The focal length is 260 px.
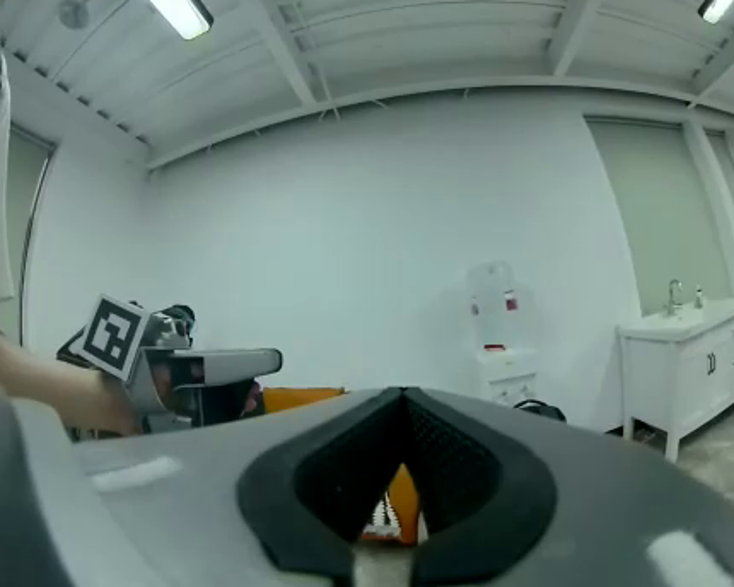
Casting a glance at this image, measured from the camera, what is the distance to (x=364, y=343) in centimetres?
161.7

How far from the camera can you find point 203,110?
1701 mm

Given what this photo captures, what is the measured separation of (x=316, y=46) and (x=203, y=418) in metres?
2.040

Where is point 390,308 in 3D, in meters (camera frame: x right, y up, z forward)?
(0.141, -0.091, 1.591)

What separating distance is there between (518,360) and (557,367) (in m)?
0.510

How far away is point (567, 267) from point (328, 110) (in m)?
2.108

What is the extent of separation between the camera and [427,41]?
1.230m

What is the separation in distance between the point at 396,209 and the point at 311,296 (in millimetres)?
807

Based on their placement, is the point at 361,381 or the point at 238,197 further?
the point at 238,197

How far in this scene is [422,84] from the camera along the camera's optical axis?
1.432 meters

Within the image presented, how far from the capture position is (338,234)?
1701 mm

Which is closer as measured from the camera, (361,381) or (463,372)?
(463,372)

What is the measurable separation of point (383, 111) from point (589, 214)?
1704 mm

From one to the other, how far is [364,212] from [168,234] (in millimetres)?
1914

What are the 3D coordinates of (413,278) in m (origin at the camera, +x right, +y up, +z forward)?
(0.288, 0.087, 1.566)

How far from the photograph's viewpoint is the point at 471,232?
4.901 feet

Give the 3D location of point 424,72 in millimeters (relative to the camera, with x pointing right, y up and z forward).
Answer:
(370, 1580, 1418)

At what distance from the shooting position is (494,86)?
149.0 cm

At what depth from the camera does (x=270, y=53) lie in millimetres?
1288

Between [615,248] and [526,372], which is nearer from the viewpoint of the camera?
[526,372]

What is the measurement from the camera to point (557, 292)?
1.345 meters
